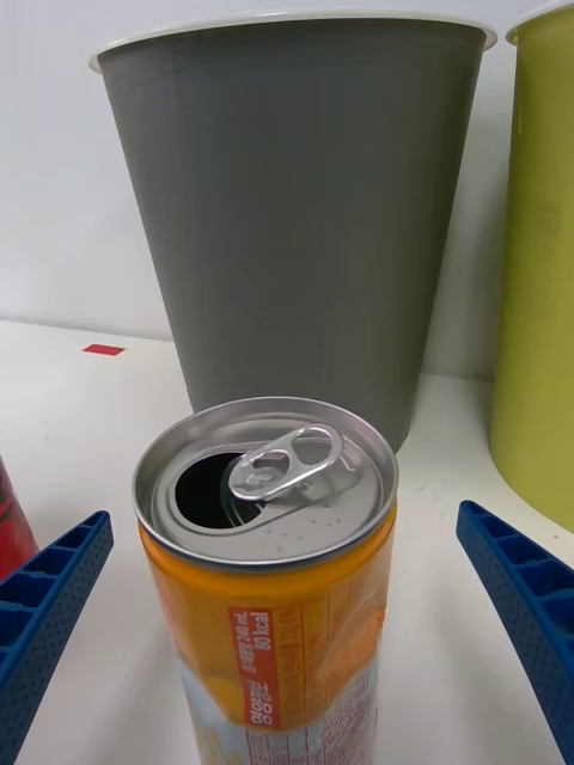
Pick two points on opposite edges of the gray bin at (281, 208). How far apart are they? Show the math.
True size ≈ 16.9 cm
Edges: (132, 178), (445, 239)
Apparent size = √((445 − 132)² + (239 − 178)²) = 319 px
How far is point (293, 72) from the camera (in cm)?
17.2
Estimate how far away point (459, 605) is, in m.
0.210
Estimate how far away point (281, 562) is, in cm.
7.1
